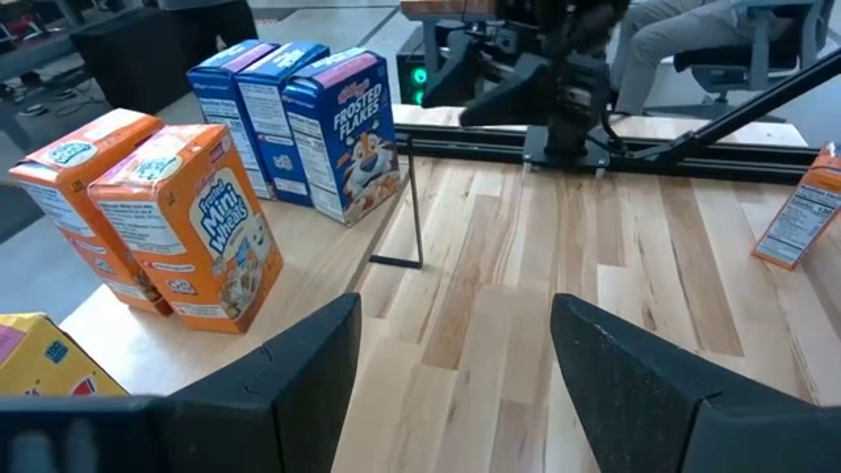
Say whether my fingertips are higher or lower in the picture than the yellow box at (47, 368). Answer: higher
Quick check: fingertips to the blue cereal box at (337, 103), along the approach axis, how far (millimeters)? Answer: ~225mm
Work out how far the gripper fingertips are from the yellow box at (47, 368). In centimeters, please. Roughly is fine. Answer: ~16cm
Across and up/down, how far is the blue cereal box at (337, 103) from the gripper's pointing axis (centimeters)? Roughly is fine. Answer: left 7cm; up 4cm
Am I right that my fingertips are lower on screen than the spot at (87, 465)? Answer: no
